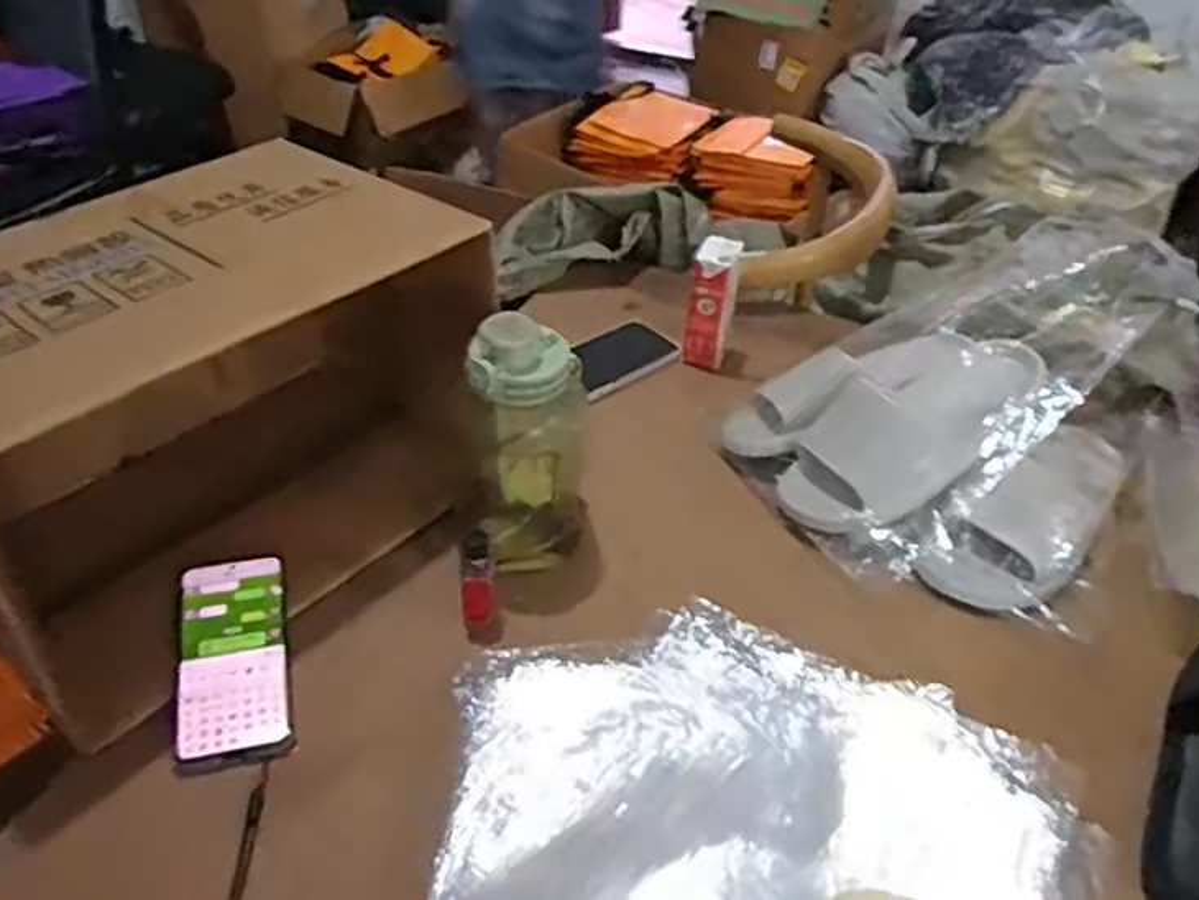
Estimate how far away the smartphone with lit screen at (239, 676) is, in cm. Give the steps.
Edge pixels: (223, 561), (232, 765)
Real span ≈ 14.8 cm
Span in pixels = √((232 - 223)² + (765 - 561)²) = 204 px
Focal length ≈ 920 px
Distance from the camera = focal length · real span / span in pixels = 920 · 14.8 / 204 = 66.7 cm
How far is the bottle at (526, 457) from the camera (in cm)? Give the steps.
Edge pixels: (516, 311), (542, 570)
Real span ≈ 20.7 cm
Span in pixels = √((542 - 516)² + (570 - 311)²) = 260 px
Distance from the camera = focal length · real span / span in pixels = 920 · 20.7 / 260 = 73.2 cm
